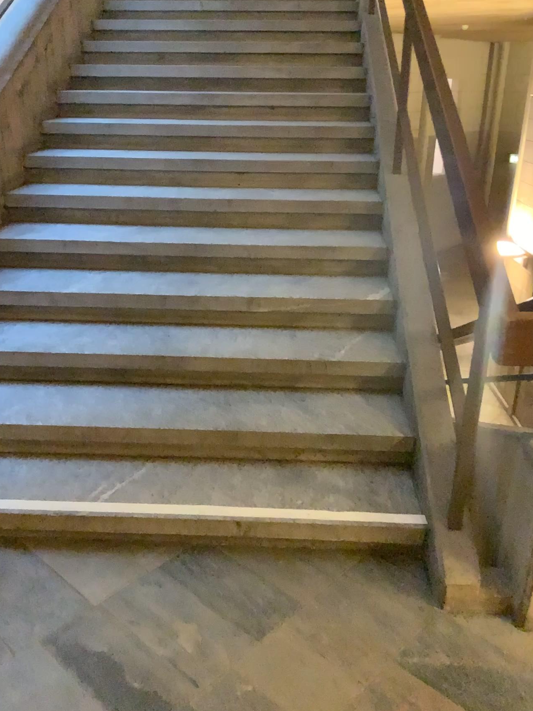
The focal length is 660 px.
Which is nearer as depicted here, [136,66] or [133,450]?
[133,450]

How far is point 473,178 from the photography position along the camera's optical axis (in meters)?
2.04

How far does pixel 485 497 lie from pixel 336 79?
311 cm

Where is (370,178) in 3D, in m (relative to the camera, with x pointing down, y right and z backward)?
(-0.96, 0.57, -3.60)

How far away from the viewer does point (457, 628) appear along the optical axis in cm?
194

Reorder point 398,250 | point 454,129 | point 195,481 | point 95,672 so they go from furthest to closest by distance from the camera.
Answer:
point 398,250, point 195,481, point 454,129, point 95,672

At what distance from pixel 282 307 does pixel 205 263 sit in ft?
1.62

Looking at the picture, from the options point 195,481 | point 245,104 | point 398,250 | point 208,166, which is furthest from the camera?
point 245,104

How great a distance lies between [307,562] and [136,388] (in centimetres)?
99

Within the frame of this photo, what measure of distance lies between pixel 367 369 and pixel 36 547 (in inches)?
54.4

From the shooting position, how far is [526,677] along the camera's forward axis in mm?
1778

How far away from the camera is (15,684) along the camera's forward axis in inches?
68.0

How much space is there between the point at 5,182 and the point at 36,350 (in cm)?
111

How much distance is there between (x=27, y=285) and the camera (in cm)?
308

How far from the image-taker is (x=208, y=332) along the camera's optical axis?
2.82 meters

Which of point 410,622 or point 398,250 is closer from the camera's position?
point 410,622

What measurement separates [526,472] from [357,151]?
242 centimetres

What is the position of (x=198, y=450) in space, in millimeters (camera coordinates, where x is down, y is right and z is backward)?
(354, -252, -2467)

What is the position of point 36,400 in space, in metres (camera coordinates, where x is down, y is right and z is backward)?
(0.18, -0.91, -2.60)

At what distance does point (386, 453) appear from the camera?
8.00ft

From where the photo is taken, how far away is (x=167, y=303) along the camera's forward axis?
2.94 metres

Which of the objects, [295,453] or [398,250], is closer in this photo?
[295,453]

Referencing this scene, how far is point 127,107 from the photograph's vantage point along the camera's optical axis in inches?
162
